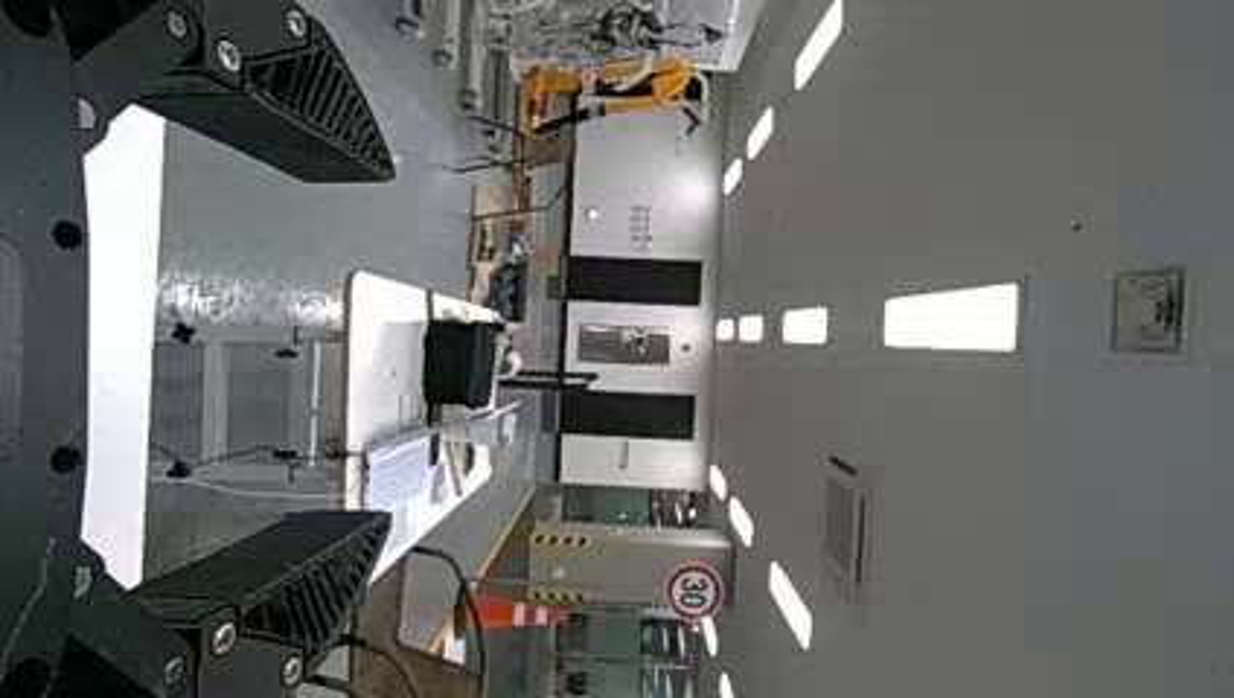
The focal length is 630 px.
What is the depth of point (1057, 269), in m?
2.270
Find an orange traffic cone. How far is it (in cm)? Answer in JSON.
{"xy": [502, 615], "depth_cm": 465.2}
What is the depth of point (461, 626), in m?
4.510
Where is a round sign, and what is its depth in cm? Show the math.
Pixel: (697, 586)
Edge pixels: (667, 590), (723, 590)
Size in pixels = 723 - 667 = 56 px
Physical size ~ 45.3 cm
Distance from the camera = focal length * physical size / size in pixels = 630 * 45.3 / 56 = 509.6 cm
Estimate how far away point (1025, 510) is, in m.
2.373
